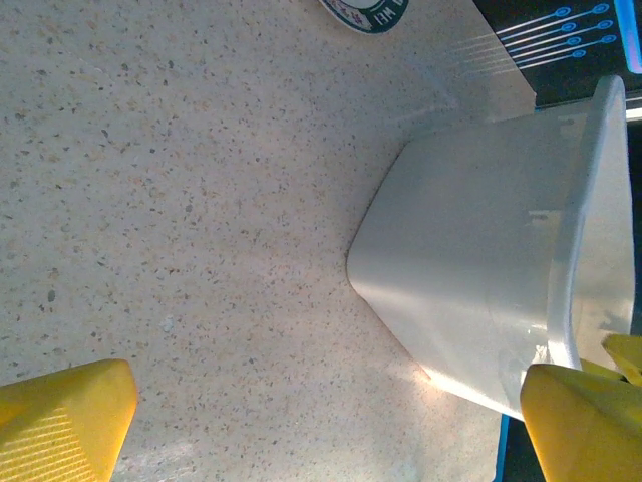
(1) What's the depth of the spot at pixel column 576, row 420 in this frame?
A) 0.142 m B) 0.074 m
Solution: B
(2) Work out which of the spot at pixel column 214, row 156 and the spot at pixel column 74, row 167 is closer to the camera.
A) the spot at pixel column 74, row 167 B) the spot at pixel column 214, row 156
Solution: A
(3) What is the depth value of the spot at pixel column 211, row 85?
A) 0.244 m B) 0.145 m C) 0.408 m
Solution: A
